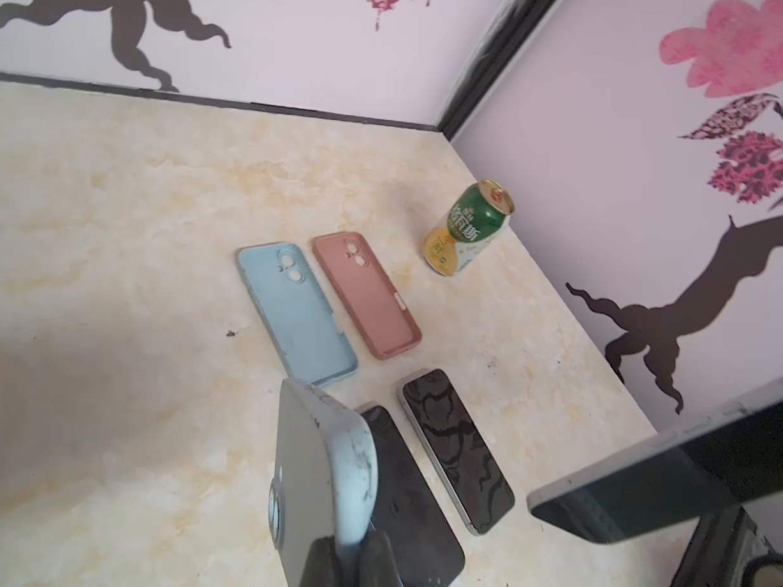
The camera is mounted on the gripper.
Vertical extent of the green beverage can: 0.114 metres.
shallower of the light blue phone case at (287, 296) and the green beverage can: The light blue phone case.
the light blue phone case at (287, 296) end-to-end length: 0.150 metres.
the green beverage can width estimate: 0.061 metres.
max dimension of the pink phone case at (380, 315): 0.154 metres.
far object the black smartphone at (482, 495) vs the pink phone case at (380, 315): The pink phone case.
